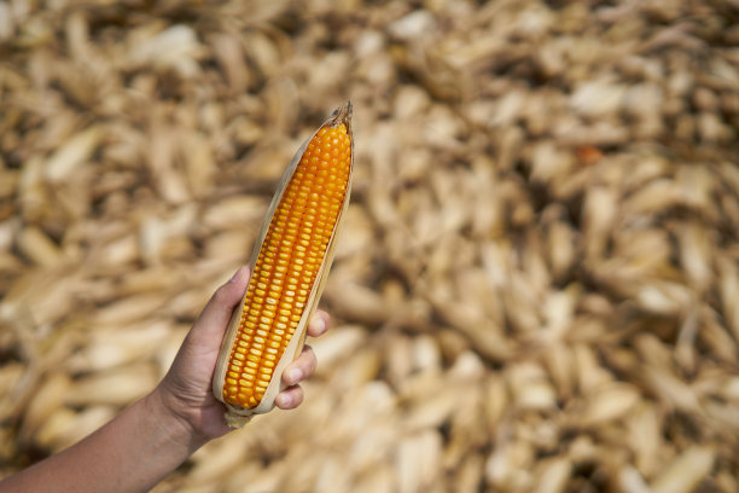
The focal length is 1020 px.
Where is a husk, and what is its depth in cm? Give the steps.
Position in the image: (314, 295)
Endpoints: (237, 425), (348, 102)
Size in the image = √((348 - 237)² + (425 - 102)²) = 342 px
Physical size ≈ 20.9 cm
Distance = focal length × physical size / size in the image = 1020 × 20.9 / 342 = 62.3 cm
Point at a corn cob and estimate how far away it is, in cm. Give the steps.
Position in the image: (287, 272)
Endpoints: (232, 424), (348, 103)
Size in the image = √((348 - 232)² + (424 - 103)²) = 341 px
Physical size ≈ 20.6 cm
Distance = focal length × physical size / size in the image = 1020 × 20.6 / 341 = 61.6 cm
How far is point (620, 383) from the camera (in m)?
0.78
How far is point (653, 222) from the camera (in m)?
0.84
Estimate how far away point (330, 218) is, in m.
0.61
